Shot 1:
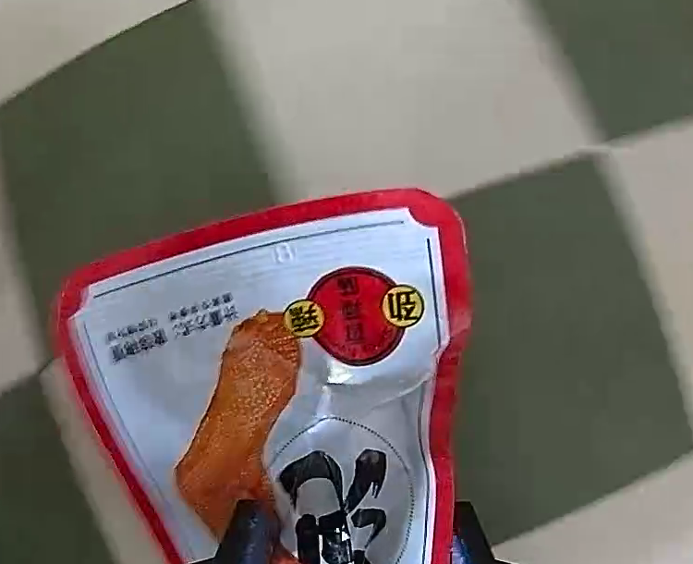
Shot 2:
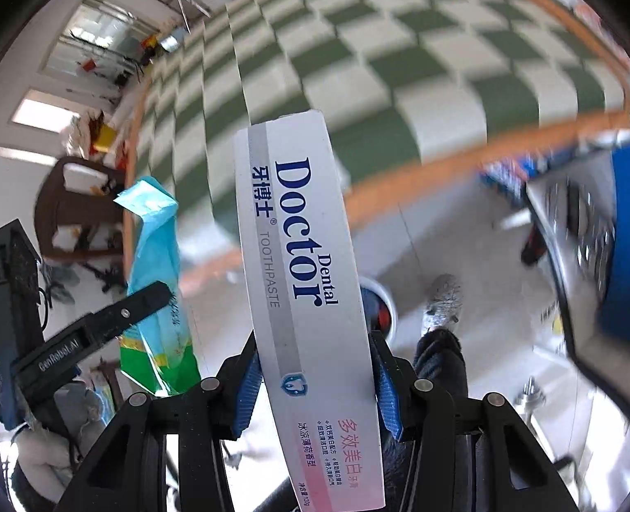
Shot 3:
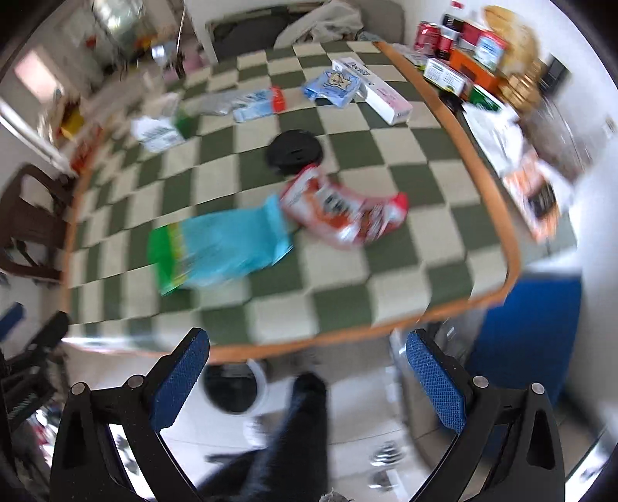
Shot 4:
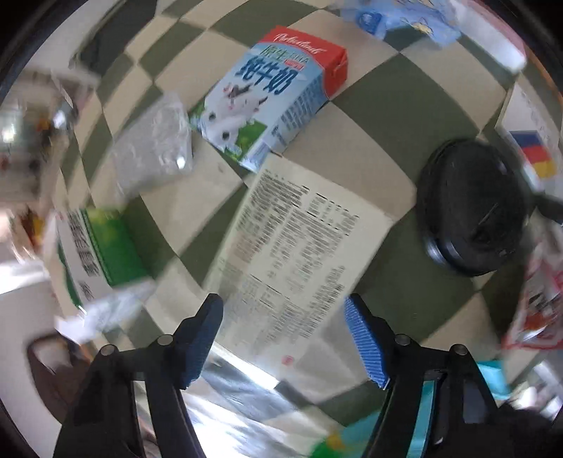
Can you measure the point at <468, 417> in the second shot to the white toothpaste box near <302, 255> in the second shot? 0.087 meters
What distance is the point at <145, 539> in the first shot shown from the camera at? 0.115 meters
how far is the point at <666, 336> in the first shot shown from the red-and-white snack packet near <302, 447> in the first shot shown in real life 0.086 meters
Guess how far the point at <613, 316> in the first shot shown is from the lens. 0.119 meters
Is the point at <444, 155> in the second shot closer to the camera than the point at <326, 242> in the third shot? yes
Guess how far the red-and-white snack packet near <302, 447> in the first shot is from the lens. 0.112 meters
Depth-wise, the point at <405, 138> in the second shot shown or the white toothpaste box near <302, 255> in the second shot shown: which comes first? the white toothpaste box near <302, 255> in the second shot shown
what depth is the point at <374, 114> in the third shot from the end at 0.188 meters
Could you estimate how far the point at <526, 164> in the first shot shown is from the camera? 0.123 meters
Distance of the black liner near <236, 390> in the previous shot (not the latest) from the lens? 0.770 meters
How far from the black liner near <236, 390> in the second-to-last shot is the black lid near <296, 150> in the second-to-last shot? 0.813 meters
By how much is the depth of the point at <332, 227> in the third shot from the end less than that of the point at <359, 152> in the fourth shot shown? 0.027 meters
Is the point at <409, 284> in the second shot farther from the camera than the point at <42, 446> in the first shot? yes
